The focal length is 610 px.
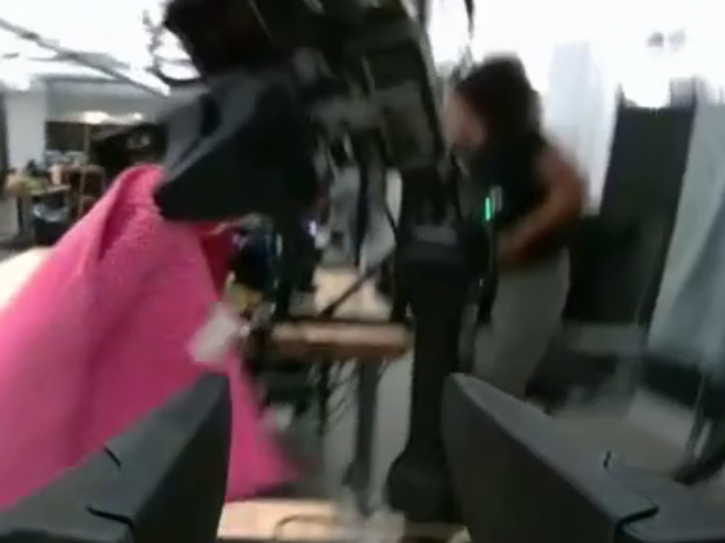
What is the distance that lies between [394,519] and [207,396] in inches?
29.32

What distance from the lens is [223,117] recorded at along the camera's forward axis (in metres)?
0.254

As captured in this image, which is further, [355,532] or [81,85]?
[81,85]

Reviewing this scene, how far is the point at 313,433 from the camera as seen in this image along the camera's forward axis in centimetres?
289.6

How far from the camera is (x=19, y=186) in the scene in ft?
15.752

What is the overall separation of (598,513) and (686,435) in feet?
12.150

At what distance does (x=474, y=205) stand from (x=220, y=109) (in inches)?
14.44

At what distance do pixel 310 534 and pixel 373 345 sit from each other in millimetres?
954

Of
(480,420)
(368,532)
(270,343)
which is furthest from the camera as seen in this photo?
(270,343)

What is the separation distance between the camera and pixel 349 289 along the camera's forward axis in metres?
2.061

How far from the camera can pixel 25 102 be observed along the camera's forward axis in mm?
4903

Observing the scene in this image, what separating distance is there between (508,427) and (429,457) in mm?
614

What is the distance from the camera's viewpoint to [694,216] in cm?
344.7

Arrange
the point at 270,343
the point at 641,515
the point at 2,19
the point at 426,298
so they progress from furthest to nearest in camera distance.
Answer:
the point at 2,19
the point at 270,343
the point at 426,298
the point at 641,515

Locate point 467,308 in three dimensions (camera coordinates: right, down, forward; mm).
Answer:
(102, 37, 618)

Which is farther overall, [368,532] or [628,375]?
[628,375]

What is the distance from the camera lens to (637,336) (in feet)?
12.232

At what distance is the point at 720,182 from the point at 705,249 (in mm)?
340

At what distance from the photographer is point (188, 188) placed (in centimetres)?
22.2

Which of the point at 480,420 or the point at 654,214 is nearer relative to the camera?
the point at 480,420

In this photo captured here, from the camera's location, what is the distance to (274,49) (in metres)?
0.285

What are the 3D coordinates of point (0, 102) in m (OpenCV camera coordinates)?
(-3.046, -1.437, 4.822)

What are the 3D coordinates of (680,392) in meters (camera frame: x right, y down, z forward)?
(1.672, 0.647, 3.396)
